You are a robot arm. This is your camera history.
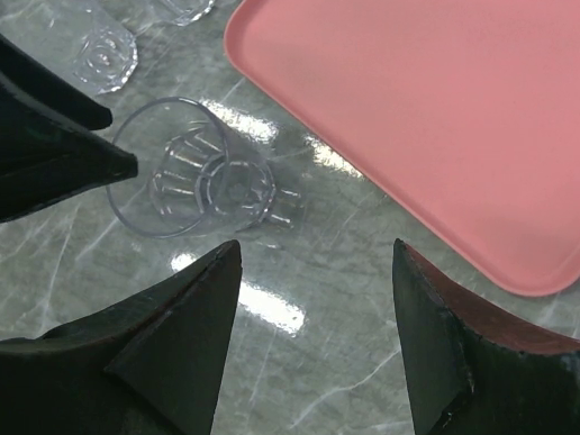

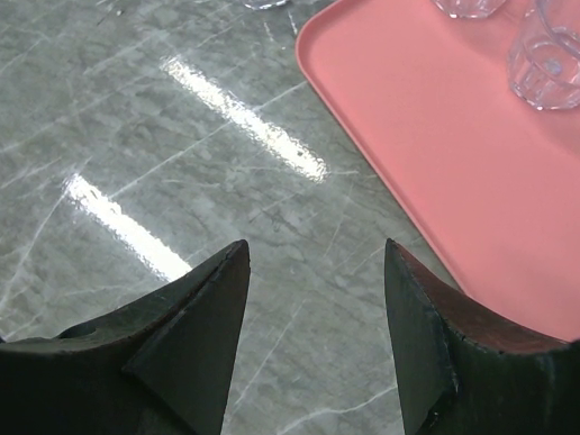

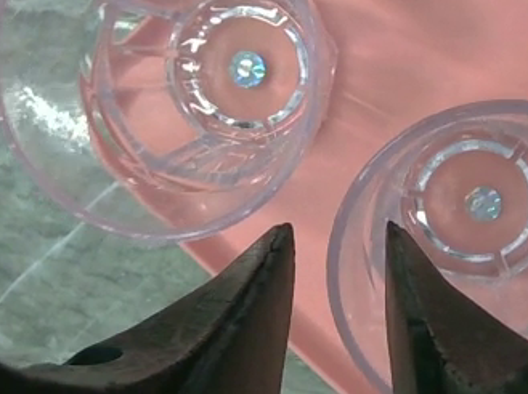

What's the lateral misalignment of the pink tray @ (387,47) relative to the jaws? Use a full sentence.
The side-to-side move that centers the gripper on the pink tray @ (387,47) is 0.6 inches to the right.
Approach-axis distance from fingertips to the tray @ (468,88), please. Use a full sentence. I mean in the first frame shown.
The approach depth from the fingertips to the tray @ (468,88) is about 6.7 inches.
